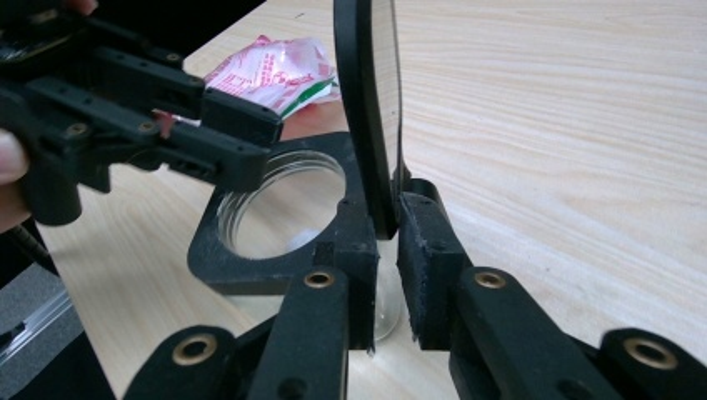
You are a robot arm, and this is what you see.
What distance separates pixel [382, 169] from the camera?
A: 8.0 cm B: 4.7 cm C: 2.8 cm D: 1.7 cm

A: 8.0 cm

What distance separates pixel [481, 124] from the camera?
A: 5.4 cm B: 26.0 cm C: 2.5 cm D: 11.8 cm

B: 26.0 cm

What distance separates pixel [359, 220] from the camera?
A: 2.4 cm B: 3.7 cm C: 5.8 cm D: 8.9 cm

D: 8.9 cm

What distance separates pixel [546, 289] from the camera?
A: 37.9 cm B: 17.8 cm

B: 17.8 cm

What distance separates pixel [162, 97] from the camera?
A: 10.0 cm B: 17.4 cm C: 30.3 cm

B: 17.4 cm

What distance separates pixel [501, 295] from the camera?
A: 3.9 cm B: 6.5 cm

B: 6.5 cm

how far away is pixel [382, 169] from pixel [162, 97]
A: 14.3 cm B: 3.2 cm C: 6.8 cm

A: 14.3 cm

